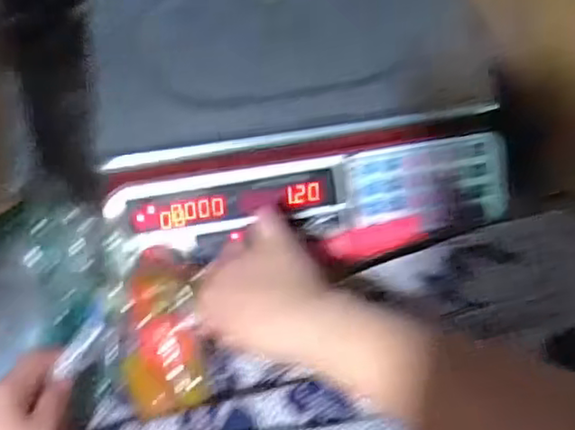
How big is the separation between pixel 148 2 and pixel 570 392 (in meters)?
0.499

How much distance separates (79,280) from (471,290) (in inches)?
12.16

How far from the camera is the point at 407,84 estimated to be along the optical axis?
1.901ft

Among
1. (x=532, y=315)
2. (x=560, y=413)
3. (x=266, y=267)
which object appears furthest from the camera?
(x=266, y=267)

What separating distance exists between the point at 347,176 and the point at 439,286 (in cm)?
16.2

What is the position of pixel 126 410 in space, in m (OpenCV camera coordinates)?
(-0.127, 0.154, 0.507)

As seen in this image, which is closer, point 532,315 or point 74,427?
point 532,315

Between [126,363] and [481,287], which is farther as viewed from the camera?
[126,363]

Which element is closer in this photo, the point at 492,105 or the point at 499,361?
the point at 499,361

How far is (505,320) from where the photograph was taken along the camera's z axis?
16.41 inches

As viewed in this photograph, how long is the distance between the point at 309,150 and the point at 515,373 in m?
0.285

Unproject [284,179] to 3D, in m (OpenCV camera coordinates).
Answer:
(-0.003, -0.031, 0.576)

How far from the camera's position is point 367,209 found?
582 mm

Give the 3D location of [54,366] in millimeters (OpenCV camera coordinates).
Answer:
(-170, 111, 468)

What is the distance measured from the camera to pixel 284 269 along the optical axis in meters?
0.463

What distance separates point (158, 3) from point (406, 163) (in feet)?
0.908

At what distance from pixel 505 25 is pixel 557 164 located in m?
0.138

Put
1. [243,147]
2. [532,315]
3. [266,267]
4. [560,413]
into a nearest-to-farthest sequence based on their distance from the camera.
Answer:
[560,413]
[532,315]
[266,267]
[243,147]

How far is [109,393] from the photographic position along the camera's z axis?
0.508 meters

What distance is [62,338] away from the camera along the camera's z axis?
1.665 feet

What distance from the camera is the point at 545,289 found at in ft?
1.375

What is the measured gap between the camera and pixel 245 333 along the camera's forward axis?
454mm

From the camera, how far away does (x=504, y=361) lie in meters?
0.352
